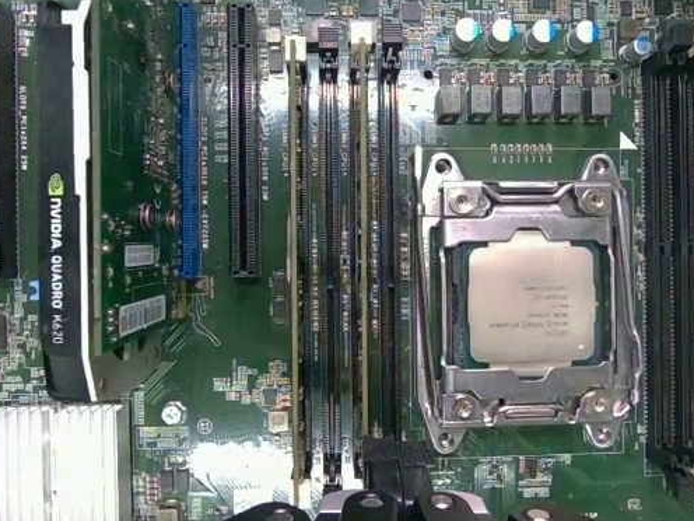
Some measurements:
Estimate the true distance between the point at (323, 472) and the point at (523, 224). Reply in plain English.
Around 107 mm, point to point.
Need the farther of the point at (426, 468) and the point at (476, 206) from the camera. Reply in plain English.
I think the point at (476, 206).
What's the camera's distance to the point at (523, 224)? Reply in plain English.
Close to 185 mm.
is the point at (149, 423) further away than 300 mm from cam
no
Estimate how far from the lens the point at (323, 472) is. Reply in plain English.
Looks like 186 mm.
At what distance from the camera does the point at (518, 411) appear? Reply in plain English.
187 mm or so.
